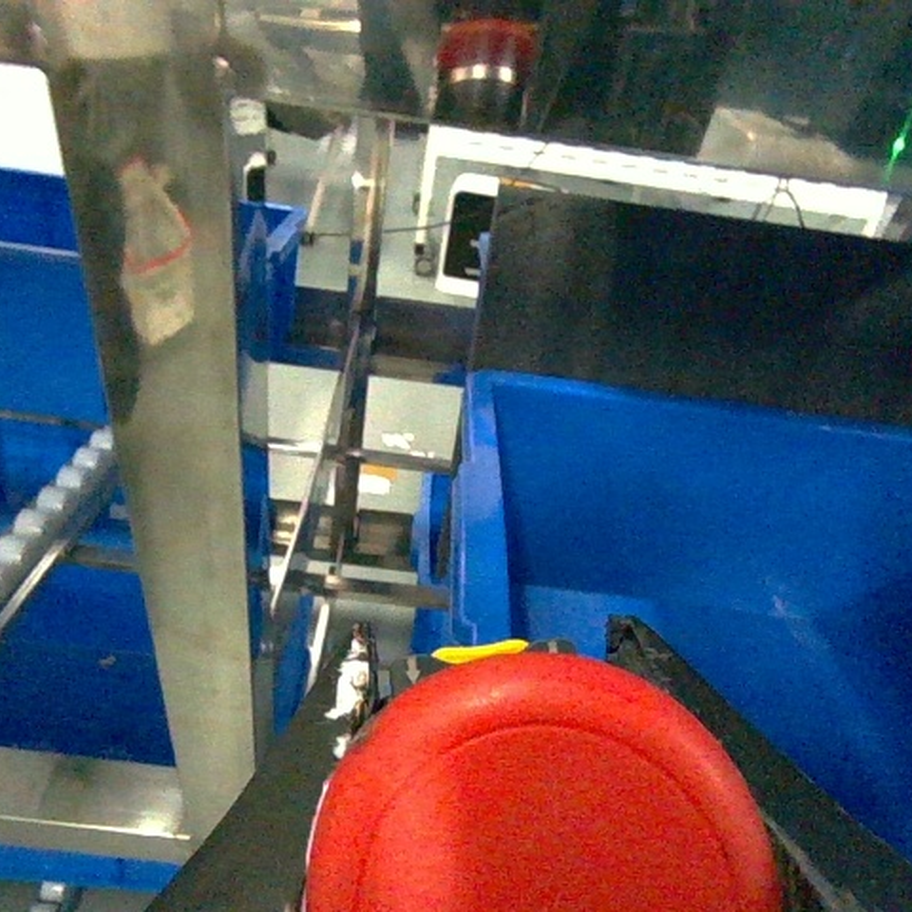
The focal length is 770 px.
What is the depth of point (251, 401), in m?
0.215
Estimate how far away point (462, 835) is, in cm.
6.2
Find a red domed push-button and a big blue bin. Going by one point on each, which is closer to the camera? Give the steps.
Red domed push-button: pixel (532, 779), depth ≈ 6.3 cm
Big blue bin: pixel (854, 616), depth ≈ 58.2 cm
Compare the depths: 6.3 < 58.2
Answer: red domed push-button
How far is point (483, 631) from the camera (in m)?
0.310
